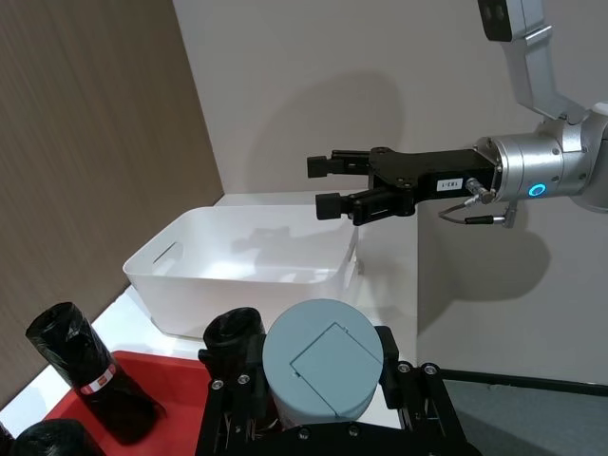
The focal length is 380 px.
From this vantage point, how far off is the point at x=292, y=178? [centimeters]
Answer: 90.8 centimeters
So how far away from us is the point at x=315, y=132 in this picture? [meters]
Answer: 0.837 meters
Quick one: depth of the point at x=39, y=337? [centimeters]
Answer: 31.3 centimeters
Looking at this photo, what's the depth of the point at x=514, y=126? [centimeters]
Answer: 73.3 centimeters
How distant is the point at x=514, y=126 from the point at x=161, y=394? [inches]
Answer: 29.9 inches
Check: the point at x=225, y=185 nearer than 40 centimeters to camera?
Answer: No
